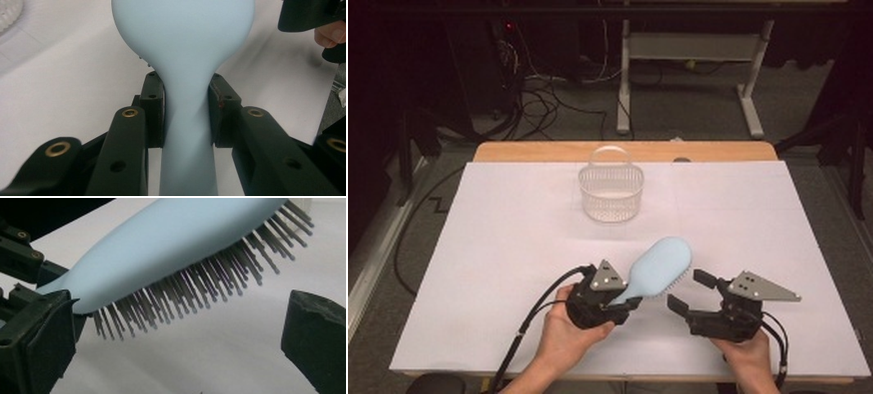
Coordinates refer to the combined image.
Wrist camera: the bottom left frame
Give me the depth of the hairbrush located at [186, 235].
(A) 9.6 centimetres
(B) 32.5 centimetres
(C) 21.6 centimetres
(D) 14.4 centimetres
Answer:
A
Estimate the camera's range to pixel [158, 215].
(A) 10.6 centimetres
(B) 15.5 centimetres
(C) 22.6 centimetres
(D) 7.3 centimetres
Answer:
A
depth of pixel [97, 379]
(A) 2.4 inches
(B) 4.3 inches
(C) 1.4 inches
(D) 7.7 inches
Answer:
D
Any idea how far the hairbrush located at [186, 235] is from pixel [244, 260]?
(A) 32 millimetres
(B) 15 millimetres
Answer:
A
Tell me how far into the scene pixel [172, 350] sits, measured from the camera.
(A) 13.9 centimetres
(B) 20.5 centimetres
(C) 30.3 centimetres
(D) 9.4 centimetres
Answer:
B
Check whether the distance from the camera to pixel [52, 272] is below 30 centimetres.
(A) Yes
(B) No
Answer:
A
